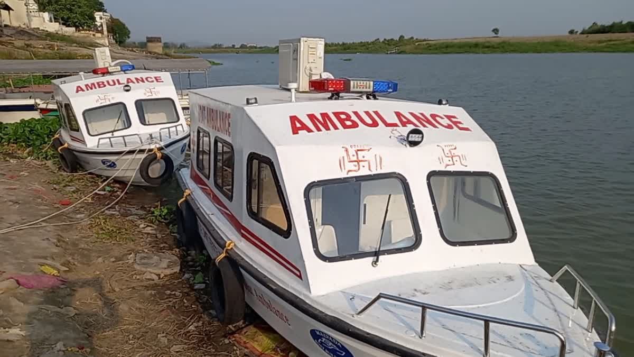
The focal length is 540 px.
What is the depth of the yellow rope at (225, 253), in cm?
560.2
